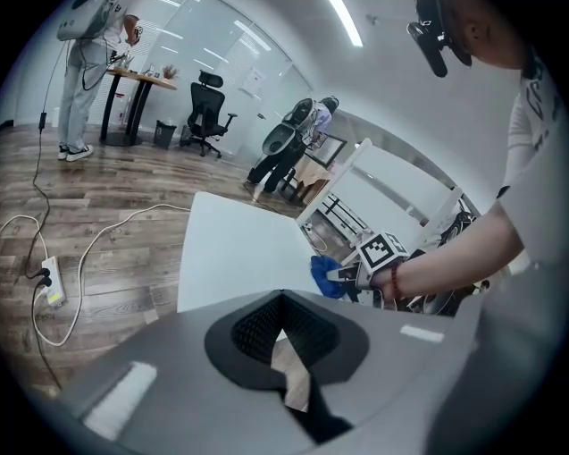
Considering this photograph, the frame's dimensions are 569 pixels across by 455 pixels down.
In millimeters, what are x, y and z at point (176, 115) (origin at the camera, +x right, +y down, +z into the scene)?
(-1712, -1778, 1386)

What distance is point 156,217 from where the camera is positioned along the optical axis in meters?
0.618

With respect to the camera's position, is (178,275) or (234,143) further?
(234,143)

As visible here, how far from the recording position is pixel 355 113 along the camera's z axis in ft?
6.953

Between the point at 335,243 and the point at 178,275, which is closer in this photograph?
the point at 178,275

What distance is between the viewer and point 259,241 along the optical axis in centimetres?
35.2

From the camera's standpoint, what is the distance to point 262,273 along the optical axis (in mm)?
281

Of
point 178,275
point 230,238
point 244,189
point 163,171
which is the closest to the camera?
point 230,238

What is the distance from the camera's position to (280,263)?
336 millimetres

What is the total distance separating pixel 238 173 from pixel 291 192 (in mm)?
1232

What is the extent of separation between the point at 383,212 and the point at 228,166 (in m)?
2.143

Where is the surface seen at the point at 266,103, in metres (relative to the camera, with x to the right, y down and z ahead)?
(-0.352, -2.563, 2.162)

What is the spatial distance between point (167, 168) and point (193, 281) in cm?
143.5

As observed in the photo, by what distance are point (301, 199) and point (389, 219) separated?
2.418m

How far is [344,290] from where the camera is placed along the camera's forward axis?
30.8 centimetres

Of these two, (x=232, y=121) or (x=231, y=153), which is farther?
(x=231, y=153)

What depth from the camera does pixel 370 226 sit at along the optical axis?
0.355 meters

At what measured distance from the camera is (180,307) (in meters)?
0.140

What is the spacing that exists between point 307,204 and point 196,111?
2.405m

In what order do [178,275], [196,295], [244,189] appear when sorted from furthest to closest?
[244,189] → [178,275] → [196,295]

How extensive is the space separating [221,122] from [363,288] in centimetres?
299.9

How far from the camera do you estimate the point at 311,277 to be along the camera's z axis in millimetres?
360

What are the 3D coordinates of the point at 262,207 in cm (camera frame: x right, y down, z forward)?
(-25.3, -22.3, 150.2)
